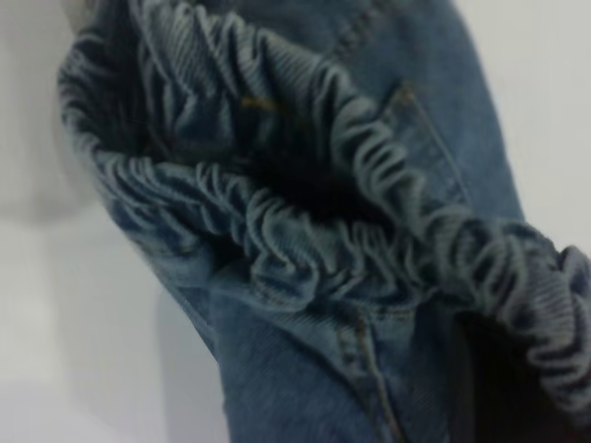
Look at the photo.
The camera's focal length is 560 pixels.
Report the depth value at the surface at (x=573, y=329). [centimetres] 10.8 cm.
Camera-to-surface at (x=4, y=120) range? [centimetres] 15.2 cm.
Can you measure the surface at (x=6, y=378) to the surface at (x=4, y=120)? [centimetres] 8.3 cm.
Looking at this photo, is the surface at (x=2, y=364) or the surface at (x=514, y=396) farther from where the picture was taken? The surface at (x=2, y=364).
From this vantage point, how far off is the surface at (x=6, y=378)? [centimetres] 18.0 cm.
